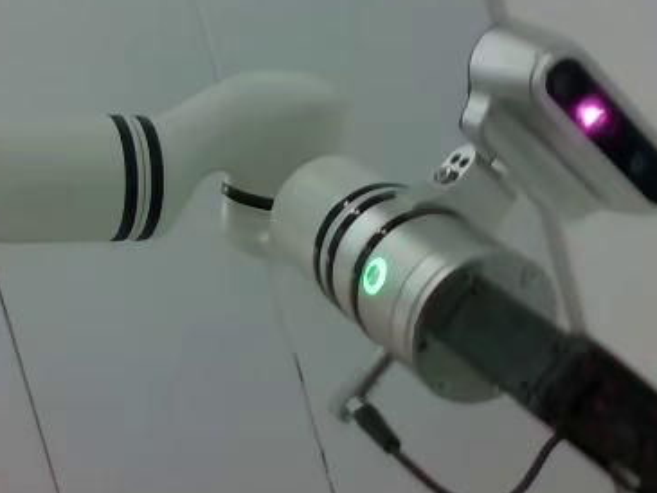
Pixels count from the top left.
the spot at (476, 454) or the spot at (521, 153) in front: The spot at (521, 153)
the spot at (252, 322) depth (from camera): 1365 mm
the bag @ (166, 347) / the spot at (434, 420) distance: No bag visible
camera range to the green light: 389 mm
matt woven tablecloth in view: 0
